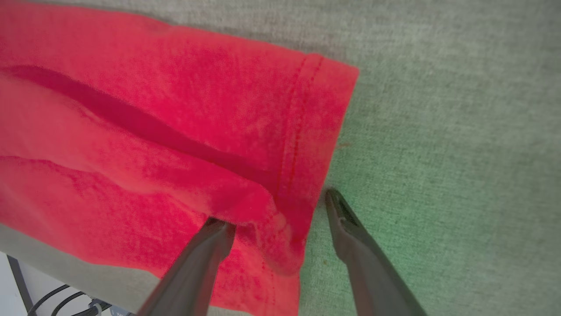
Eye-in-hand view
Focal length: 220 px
Estimate how far from the lens the point at <356, 82> is. Round it. Answer in a sentence. The camera is 8 centimetres from the point at <356, 82>.
What's the range from the camera to the point at <62, 69>? Round it. Answer in a sentence. The depth is 10 centimetres.
I want to know how far the point at <126, 114> is from the camera. Round it. Tell me briefly. Roughly 10 centimetres.
